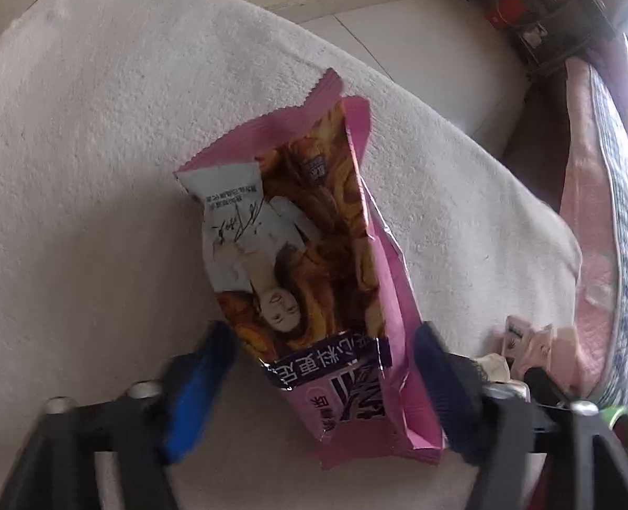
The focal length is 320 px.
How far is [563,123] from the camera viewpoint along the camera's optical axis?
0.76m

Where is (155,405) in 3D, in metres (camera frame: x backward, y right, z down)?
(-0.068, -0.040, 0.038)

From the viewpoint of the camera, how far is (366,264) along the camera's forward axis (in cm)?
8.3

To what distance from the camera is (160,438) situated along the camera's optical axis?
0.06 metres

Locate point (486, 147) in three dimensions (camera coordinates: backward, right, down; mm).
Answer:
(-1010, 630, -391)

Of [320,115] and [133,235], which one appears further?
[133,235]

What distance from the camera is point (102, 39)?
103mm

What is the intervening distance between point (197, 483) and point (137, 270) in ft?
0.29

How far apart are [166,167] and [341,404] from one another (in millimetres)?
108

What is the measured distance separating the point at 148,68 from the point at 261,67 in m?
0.06

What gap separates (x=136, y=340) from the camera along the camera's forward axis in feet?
0.34

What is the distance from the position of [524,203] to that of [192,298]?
0.833ft

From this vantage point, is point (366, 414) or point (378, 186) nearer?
point (366, 414)

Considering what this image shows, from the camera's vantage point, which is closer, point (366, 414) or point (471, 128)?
point (366, 414)

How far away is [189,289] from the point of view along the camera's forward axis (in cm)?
11.4

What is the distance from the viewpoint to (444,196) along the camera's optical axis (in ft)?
0.59

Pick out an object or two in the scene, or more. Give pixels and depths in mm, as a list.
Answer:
- pink snack wrapper (317, 255): 87 mm
- white towel (60, 207): 94 mm

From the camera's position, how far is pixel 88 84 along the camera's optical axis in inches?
3.96
